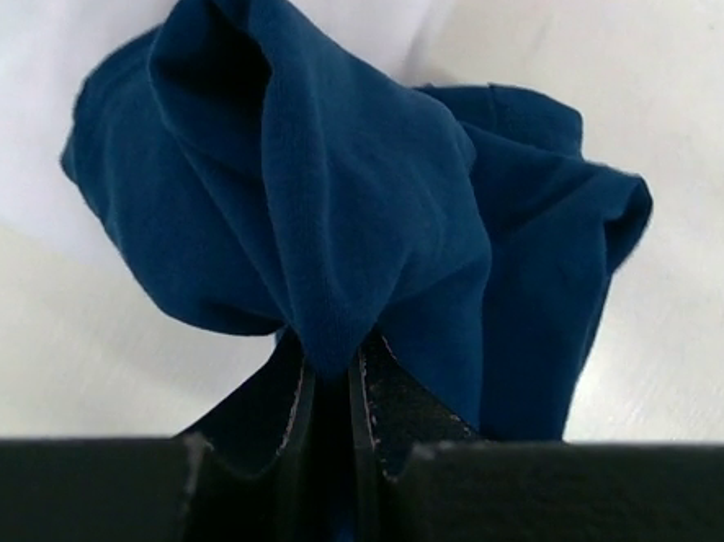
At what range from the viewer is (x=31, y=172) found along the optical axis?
25.8 centimetres

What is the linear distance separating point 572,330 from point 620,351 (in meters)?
0.146

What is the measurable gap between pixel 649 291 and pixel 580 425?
0.256 ft

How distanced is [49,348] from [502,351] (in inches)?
9.00

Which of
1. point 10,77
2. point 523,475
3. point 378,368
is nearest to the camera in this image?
point 523,475

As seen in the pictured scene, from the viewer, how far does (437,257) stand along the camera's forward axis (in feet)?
0.476

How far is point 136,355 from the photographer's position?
321 millimetres

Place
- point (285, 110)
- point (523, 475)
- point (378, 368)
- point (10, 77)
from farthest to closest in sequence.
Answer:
point (10, 77), point (285, 110), point (378, 368), point (523, 475)

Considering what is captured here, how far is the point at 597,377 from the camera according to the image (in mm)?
341

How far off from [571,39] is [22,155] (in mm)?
259

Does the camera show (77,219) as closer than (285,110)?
No

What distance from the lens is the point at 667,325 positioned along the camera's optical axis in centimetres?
34.1

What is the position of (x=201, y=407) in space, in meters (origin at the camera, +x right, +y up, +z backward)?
(-0.083, -0.069, -0.327)

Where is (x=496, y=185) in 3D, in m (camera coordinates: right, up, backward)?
(0.043, 0.028, -0.216)

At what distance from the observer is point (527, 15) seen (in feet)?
1.034

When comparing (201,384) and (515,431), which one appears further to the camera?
(201,384)

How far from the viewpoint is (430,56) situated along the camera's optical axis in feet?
1.029

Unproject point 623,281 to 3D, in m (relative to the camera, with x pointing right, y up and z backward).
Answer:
(0.133, -0.005, -0.336)

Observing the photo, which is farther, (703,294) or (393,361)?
(703,294)

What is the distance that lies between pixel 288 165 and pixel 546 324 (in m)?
0.120

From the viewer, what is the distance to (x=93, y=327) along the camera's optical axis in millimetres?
317

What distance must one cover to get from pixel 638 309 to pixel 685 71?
12.3 cm

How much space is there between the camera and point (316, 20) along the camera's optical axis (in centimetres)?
24.6
